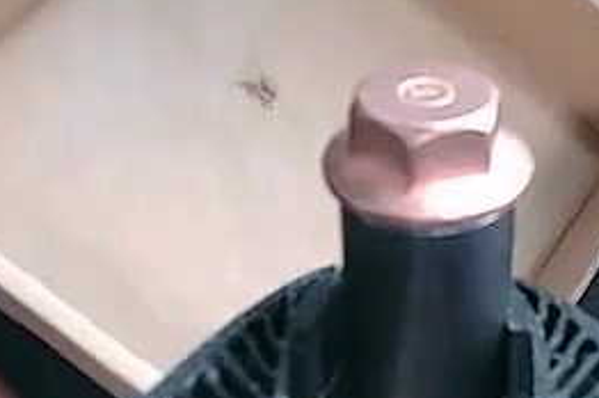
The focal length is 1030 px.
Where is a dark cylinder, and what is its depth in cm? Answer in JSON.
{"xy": [424, 298], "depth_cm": 11.0}
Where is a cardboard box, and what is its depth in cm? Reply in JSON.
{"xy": [92, 106], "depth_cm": 26.7}
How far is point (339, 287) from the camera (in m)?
0.121
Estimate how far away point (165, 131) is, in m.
0.273
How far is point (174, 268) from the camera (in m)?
0.262
